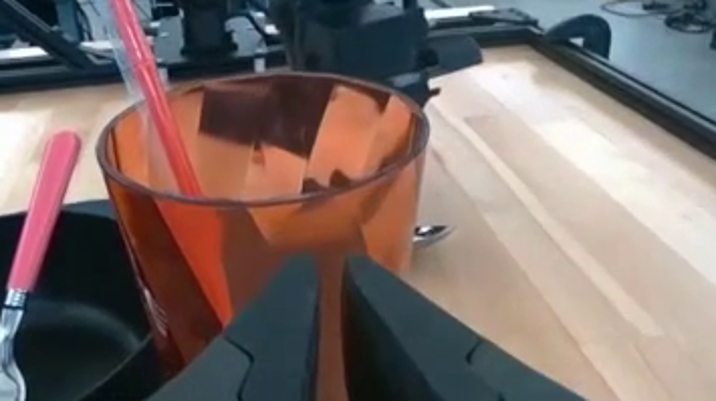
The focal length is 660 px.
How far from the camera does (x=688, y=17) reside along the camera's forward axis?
12.755 ft

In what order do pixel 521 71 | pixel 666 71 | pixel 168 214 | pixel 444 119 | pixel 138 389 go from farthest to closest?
pixel 666 71, pixel 521 71, pixel 444 119, pixel 138 389, pixel 168 214

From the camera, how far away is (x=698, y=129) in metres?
0.57

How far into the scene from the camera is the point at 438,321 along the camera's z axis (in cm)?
8.1

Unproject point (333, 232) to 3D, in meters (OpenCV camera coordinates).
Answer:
(-0.006, 0.007, 0.143)

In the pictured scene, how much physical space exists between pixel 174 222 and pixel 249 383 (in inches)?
3.25

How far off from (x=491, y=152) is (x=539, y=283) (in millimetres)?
183

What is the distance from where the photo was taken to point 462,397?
0.06 m

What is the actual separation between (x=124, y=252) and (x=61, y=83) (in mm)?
482

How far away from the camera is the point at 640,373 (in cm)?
33.5

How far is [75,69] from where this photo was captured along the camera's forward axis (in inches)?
28.85

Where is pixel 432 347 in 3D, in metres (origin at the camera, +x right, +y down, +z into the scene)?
(0.008, 0.016, 0.074)

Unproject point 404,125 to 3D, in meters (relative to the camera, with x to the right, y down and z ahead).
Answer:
(0.012, -0.021, 0.186)

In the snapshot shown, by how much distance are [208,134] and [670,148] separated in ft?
1.55

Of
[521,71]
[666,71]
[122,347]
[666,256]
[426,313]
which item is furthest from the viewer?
[666,71]

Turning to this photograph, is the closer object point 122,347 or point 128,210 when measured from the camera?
point 128,210

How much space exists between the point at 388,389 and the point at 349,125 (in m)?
0.13

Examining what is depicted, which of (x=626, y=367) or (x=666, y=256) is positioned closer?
(x=626, y=367)

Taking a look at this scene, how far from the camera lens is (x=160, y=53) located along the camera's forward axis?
28.34 inches

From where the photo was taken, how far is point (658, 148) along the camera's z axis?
56.7cm

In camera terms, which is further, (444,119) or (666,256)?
(444,119)

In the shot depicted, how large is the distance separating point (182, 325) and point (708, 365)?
0.940ft

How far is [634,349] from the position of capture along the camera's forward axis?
0.35m
